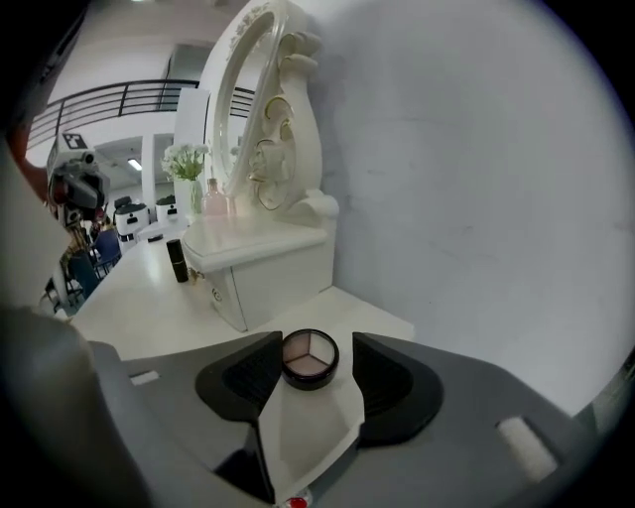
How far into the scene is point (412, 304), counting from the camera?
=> 16 centimeters
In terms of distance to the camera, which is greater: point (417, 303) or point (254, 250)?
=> point (417, 303)
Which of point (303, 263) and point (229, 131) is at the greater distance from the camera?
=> point (229, 131)
